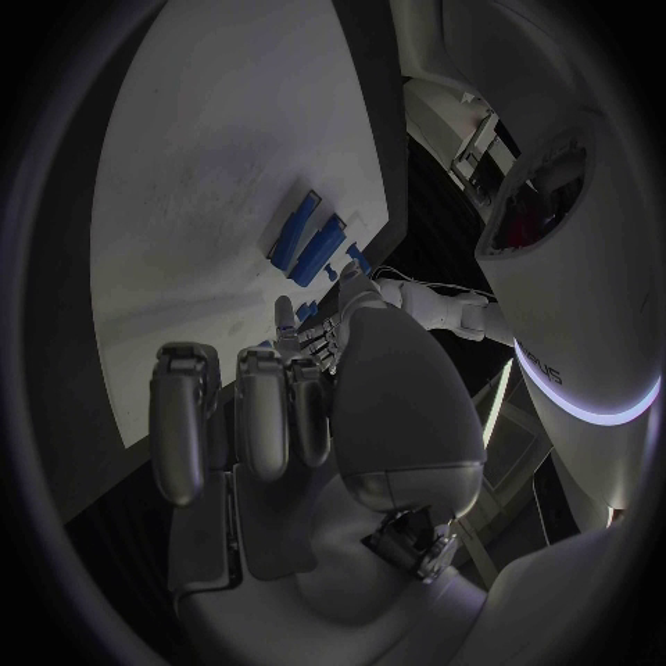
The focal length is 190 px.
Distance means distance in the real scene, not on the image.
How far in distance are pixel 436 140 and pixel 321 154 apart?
138.9 centimetres

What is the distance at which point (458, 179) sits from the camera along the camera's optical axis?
96.8 centimetres

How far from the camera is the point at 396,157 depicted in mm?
180

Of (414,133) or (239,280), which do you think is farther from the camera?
(414,133)

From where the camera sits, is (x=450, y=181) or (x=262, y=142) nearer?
(x=262, y=142)

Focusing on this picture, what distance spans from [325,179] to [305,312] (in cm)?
20.0

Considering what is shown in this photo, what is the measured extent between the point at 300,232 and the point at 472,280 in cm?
139.1

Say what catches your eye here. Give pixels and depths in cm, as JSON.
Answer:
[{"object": "blocks", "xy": [318, 251], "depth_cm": 16.1}]

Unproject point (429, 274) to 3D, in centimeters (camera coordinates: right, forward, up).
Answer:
(70.6, 117.9, 32.8)

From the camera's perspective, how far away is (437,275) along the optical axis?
1158 millimetres

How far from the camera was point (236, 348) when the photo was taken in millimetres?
228

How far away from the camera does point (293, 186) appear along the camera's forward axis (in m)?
0.118

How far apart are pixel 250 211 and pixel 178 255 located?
5.1 centimetres

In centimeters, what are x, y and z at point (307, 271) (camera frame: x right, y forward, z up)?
(-2.0, 17.2, 4.6)

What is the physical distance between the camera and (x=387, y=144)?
0.150 metres

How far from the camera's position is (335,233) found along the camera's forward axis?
154 mm

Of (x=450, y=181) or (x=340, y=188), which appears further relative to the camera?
(x=450, y=181)

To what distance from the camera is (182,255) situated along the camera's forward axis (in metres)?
0.087
